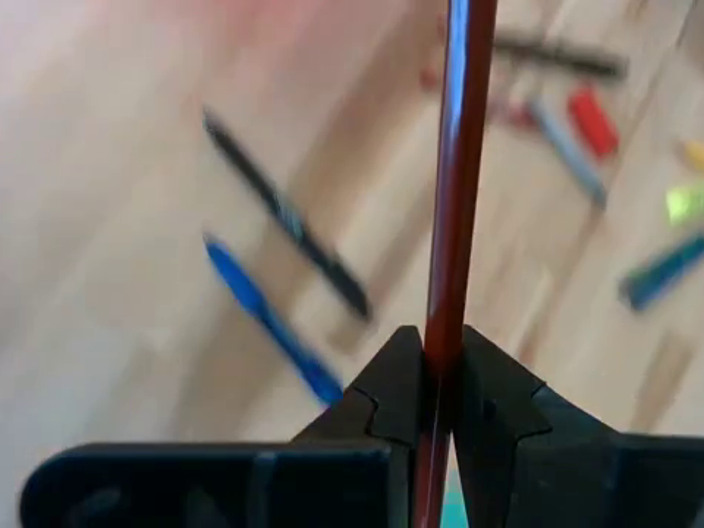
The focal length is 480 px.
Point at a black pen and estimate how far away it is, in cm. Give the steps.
Location: (277, 204)
Edges: (204, 122), (370, 312)
Span in pixels = √((370 - 204)² + (312 - 122)²) = 252 px
True span ≈ 13.9 cm
Depth = focal length × true span / span in pixels = 480 × 13.9 / 252 = 26.5 cm
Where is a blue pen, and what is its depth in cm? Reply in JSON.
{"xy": [320, 379], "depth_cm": 26.2}
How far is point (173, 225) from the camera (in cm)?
24.9
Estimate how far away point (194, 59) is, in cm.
26.1
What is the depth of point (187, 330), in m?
0.246
